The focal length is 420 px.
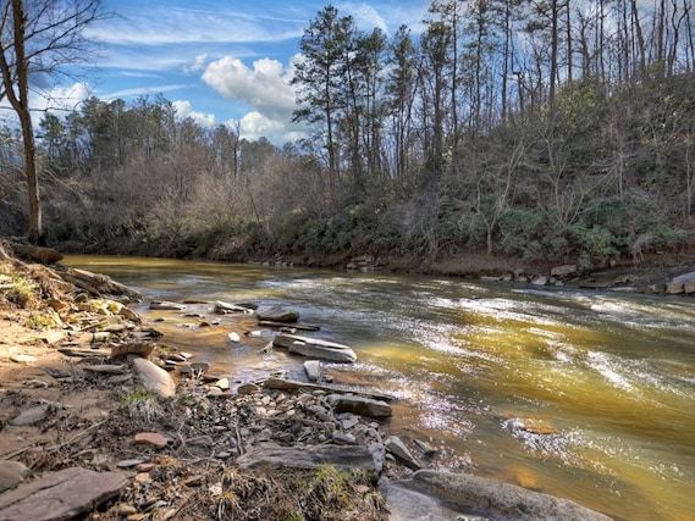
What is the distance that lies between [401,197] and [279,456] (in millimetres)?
22002

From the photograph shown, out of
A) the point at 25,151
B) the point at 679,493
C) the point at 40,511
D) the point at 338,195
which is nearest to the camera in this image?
the point at 40,511

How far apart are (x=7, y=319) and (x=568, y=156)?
2061 cm

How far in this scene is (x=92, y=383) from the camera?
407cm

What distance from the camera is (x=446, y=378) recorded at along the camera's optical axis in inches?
211

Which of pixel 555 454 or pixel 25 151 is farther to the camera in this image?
pixel 25 151

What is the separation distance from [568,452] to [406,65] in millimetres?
27184

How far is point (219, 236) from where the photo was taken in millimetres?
30254

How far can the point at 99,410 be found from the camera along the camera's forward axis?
3.40 m

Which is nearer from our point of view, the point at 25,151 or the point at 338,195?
the point at 25,151

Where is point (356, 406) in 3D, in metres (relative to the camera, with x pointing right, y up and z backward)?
(0.08, -1.43, -4.12)

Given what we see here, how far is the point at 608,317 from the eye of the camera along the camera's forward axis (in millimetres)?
9477

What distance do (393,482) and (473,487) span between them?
52 centimetres

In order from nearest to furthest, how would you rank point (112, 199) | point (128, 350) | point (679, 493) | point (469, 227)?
point (679, 493) < point (128, 350) < point (469, 227) < point (112, 199)

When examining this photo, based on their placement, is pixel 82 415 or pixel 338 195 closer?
pixel 82 415

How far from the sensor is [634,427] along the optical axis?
162 inches

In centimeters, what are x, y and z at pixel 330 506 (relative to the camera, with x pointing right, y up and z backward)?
(-10, -141, -242)

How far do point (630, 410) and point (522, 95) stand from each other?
27035 mm

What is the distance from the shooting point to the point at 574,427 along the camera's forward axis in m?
4.06

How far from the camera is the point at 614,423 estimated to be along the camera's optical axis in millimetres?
4188

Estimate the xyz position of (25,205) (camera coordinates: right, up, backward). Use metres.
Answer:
(-9.64, 1.64, -12.48)

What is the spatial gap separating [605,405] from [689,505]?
1764 mm

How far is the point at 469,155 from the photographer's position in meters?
21.5
